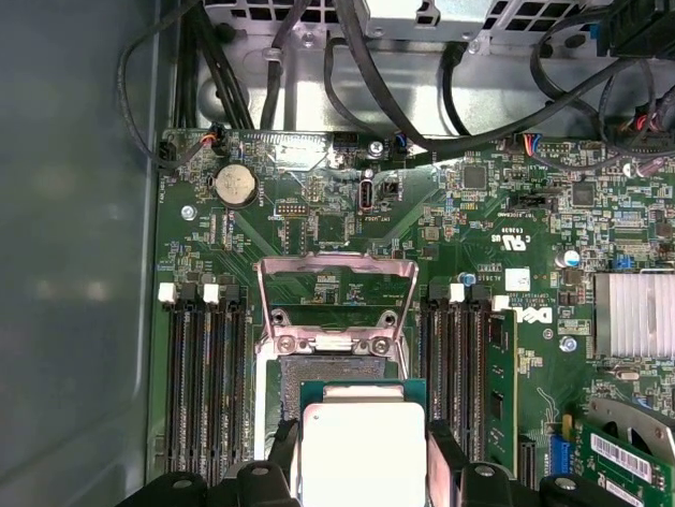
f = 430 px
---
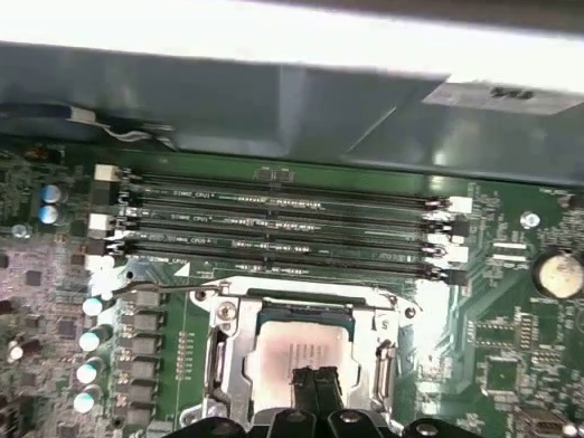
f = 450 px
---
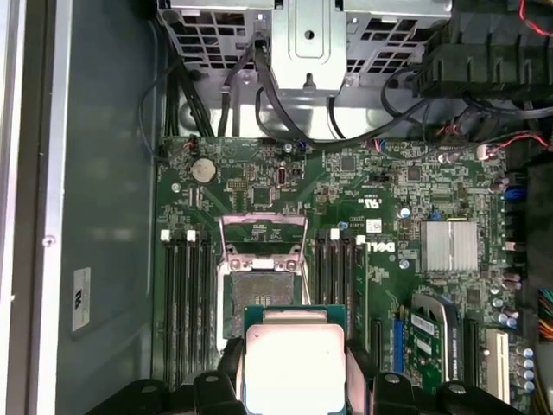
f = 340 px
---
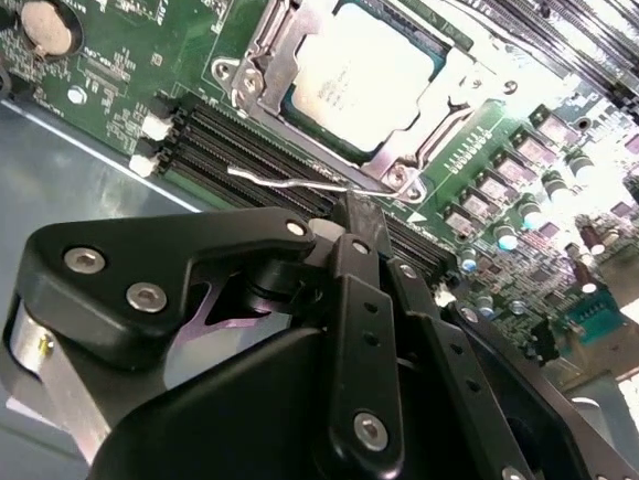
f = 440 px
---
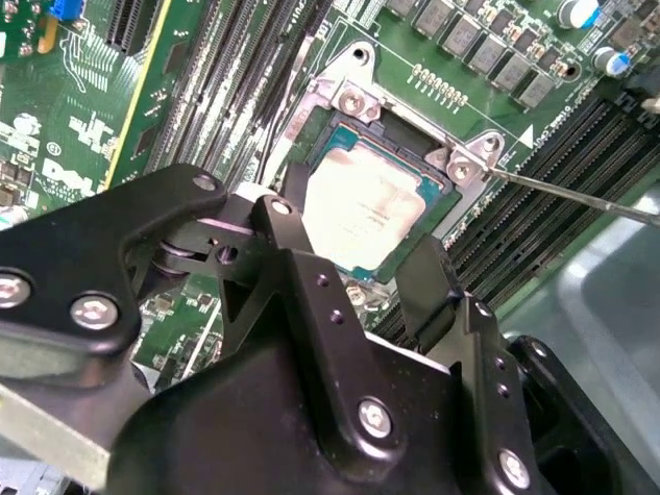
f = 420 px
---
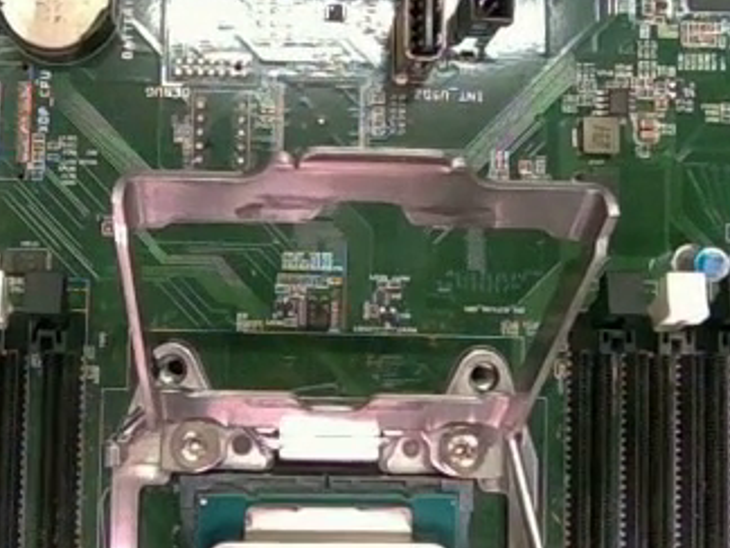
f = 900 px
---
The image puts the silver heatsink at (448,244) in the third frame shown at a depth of 0.286 meters.
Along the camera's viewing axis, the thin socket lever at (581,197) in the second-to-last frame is 0.117 meters out.
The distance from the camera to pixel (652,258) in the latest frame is 0.170 meters.
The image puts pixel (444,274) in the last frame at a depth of 0.165 meters.
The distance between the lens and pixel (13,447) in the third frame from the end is 0.115 meters.
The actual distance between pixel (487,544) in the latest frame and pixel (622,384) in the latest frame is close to 0.037 meters.
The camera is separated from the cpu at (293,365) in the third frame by 0.145 meters.
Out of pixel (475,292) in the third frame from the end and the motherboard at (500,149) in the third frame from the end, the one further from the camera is pixel (475,292) in the third frame from the end.
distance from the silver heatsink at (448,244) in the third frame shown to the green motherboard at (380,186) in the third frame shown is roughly 0.074 meters
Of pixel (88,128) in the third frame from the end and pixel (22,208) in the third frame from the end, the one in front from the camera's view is pixel (22,208) in the third frame from the end.
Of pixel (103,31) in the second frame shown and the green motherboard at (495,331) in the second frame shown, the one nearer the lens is pixel (103,31) in the second frame shown.
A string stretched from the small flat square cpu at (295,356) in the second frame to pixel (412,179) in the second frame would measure 0.094 meters.
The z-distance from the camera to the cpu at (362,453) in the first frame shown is 0.141 meters.
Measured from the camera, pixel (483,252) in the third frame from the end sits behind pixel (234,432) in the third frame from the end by 0.143 meters.
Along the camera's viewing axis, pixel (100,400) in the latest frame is 0.156 meters out.
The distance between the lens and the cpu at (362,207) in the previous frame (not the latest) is 0.156 meters.
